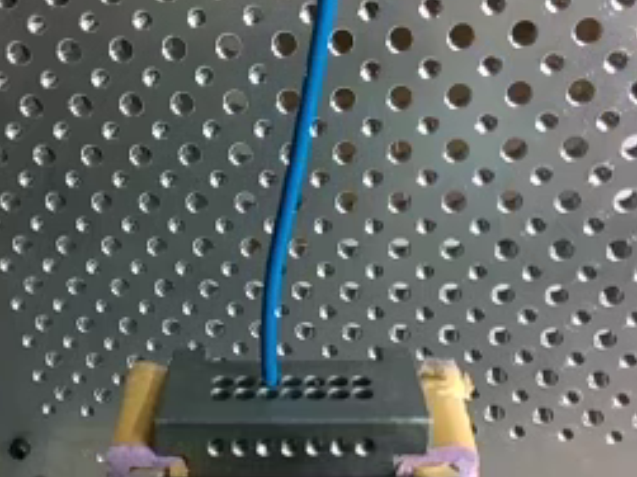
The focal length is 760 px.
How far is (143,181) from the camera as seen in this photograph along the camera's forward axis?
0.299 m

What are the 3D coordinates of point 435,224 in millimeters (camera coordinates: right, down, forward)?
(44, -5, 293)

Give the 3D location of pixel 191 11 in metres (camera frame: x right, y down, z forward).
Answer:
(-0.044, -0.078, 0.267)

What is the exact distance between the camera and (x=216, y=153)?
291 millimetres

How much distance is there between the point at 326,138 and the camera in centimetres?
28.1

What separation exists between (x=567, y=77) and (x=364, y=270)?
102 mm

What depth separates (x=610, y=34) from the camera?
254 millimetres

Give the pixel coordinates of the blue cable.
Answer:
(290, 194)

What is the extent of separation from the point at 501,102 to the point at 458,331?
96 millimetres

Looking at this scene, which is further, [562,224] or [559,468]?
[559,468]

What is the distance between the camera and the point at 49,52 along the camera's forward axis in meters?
0.280

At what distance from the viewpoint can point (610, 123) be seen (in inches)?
10.64

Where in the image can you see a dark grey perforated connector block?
[290,409]

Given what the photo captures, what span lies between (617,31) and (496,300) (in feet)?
0.353

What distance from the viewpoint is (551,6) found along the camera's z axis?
253mm

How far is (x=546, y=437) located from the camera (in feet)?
1.095

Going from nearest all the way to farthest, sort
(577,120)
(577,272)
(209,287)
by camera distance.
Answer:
1. (577,120)
2. (577,272)
3. (209,287)

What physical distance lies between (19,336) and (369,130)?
0.613 feet

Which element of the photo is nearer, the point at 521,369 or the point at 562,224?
the point at 562,224
